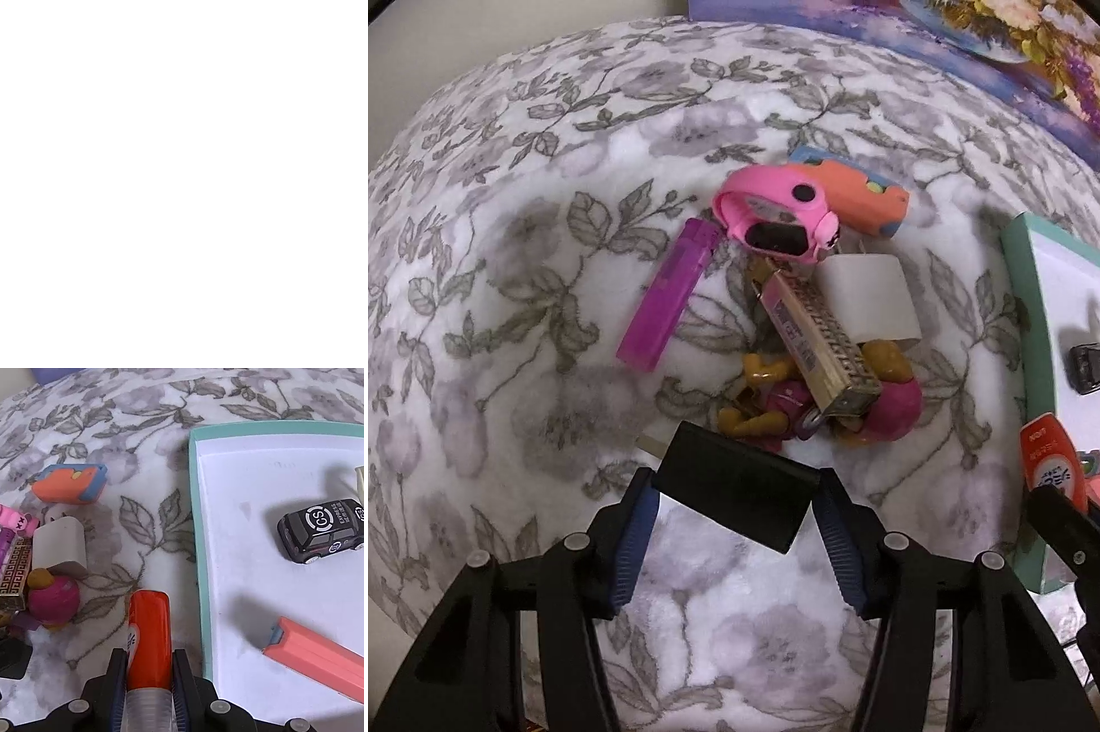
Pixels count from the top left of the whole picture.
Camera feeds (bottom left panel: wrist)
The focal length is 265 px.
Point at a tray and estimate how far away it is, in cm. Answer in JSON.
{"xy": [242, 570], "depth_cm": 16.4}
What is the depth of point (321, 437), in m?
0.158
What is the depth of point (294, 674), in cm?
13.6
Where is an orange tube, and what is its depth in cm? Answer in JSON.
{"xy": [148, 648], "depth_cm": 10.4}
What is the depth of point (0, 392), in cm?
40.3
